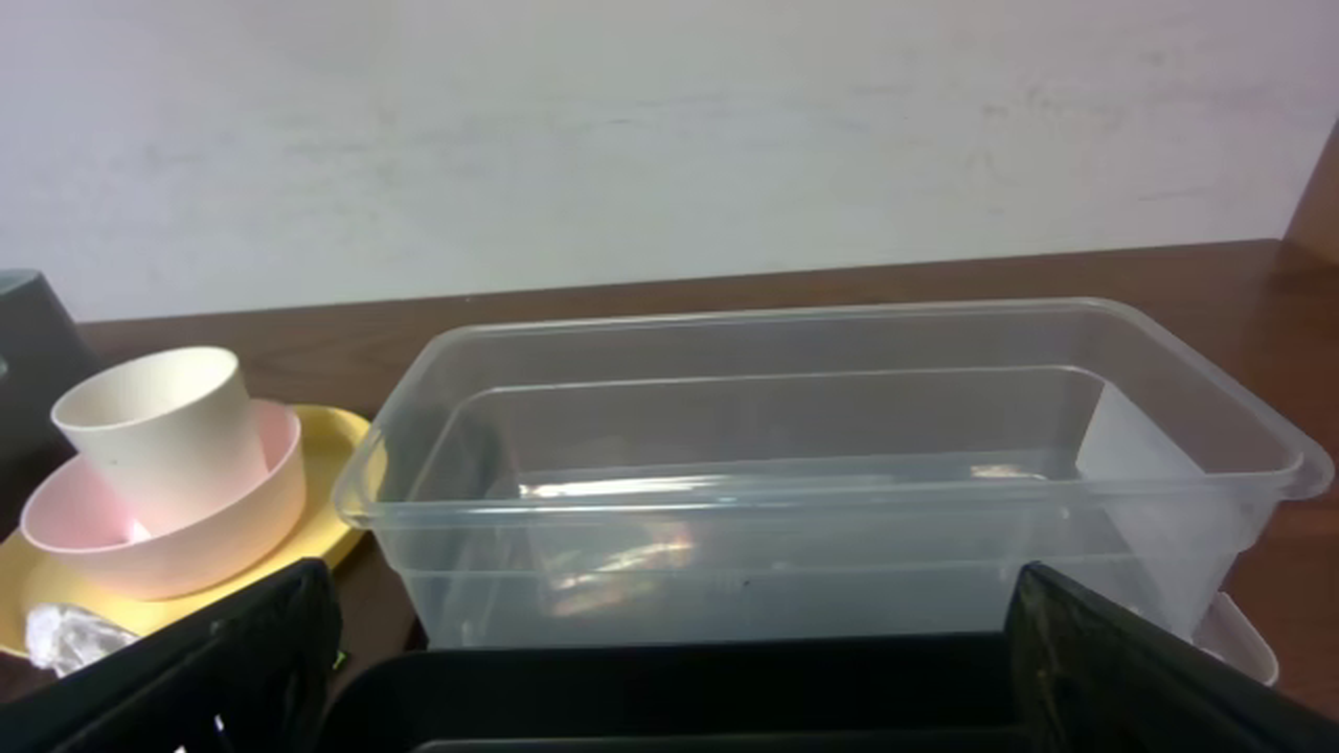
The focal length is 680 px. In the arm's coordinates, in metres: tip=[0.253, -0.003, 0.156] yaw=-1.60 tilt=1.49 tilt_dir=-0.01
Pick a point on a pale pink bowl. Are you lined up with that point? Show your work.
Pale pink bowl: pixel (76, 523)
Where the gripper would land, going straight down: below the picture
Gap right in the picture ≈ -0.291 m
Gap up in the picture ≈ 0.171 m
Picture right, in the arm's axes = (cos(yaw), sin(yaw)) = (cos(-1.60), sin(-1.60)) = (-0.029, -1.000)
Picture up, in the arm's axes = (-sin(yaw), cos(yaw)) = (1.000, -0.029)
Move = gap right × picture right + gap up × picture up = -0.291 × (-0.029, -1.000) + 0.171 × (1.000, -0.029) = (0.179, 0.286) m
Goal = tip + move = (0.253, -0.003) + (0.179, 0.286) = (0.432, 0.283) m
Length of the move = √(0.179² + 0.286²) = 0.337 m
Lined up (within 0.02 m)? 0.337 ≥ 0.02, so no
